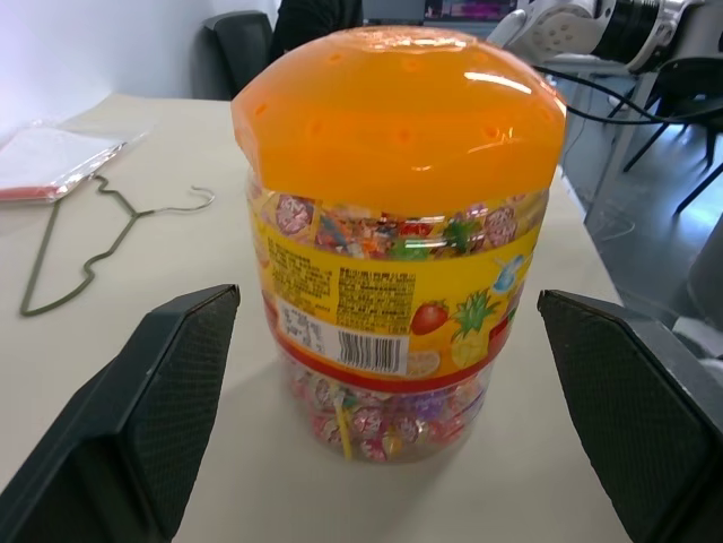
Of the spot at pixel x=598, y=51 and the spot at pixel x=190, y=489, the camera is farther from the spot at pixel x=598, y=51.
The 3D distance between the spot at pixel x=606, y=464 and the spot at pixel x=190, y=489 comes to 7 cm.
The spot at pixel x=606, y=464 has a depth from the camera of 8 cm.
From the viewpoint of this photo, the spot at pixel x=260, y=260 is 20 cm away.
